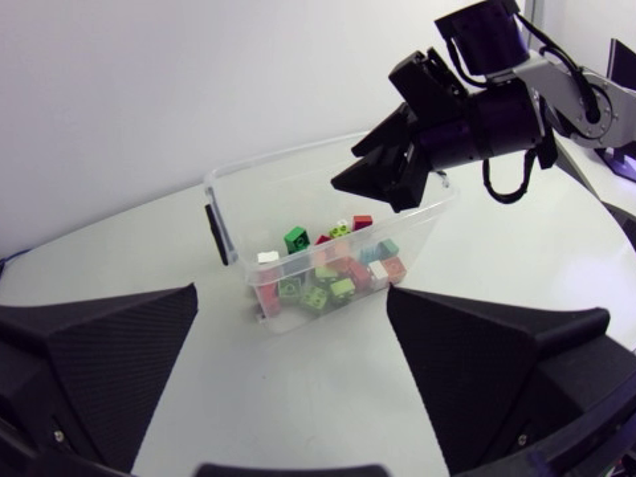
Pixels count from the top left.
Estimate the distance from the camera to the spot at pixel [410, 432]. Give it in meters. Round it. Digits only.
0.30
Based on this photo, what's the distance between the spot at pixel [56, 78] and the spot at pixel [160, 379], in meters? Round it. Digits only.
0.59
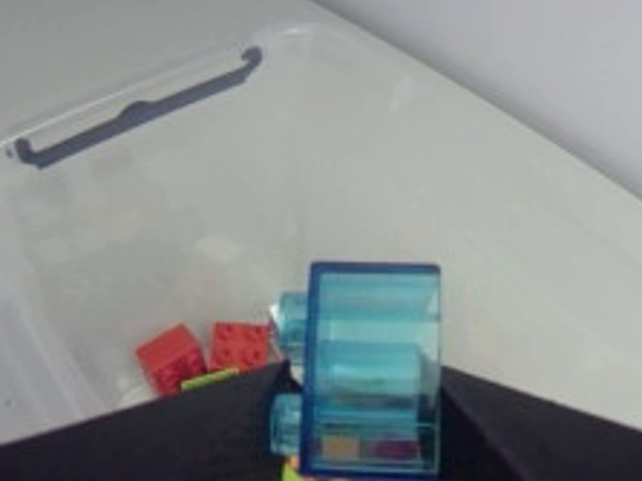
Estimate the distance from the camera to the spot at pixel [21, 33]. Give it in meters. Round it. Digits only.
0.62
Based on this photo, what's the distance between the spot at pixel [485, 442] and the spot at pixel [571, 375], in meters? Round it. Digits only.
0.20
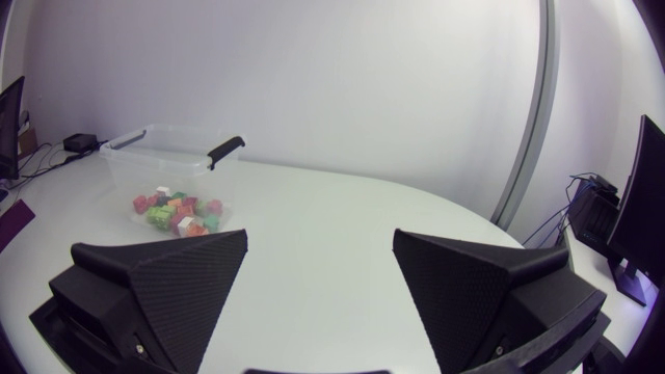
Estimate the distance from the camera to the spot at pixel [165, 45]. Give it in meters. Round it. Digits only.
0.61
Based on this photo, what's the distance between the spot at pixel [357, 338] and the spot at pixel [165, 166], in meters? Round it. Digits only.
0.37
